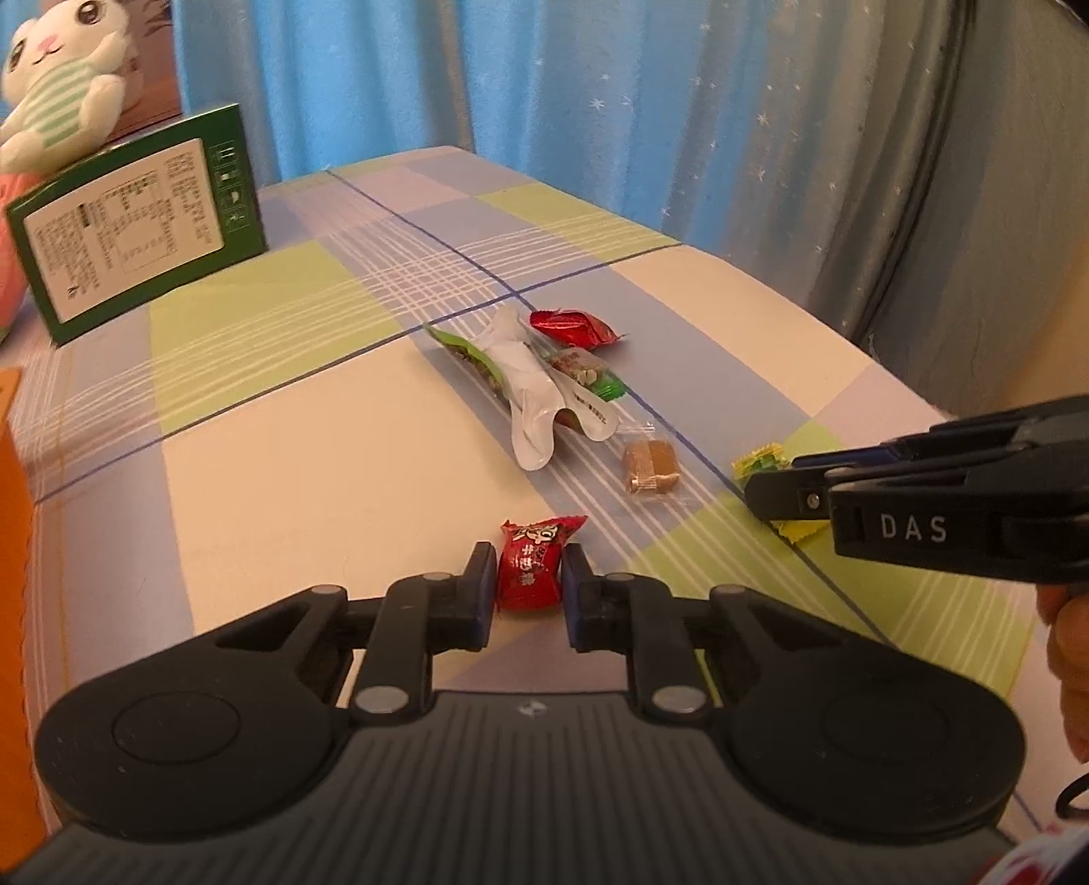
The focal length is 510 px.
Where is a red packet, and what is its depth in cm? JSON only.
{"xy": [572, 327], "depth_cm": 26.1}
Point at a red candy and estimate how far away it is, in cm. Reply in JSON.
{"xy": [533, 576], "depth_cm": 15.1}
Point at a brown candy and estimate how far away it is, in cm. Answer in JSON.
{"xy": [651, 467], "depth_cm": 20.0}
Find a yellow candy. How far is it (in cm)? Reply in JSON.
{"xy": [759, 465], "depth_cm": 20.0}
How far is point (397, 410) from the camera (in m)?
0.233
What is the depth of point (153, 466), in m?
0.199
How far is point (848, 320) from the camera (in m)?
1.085
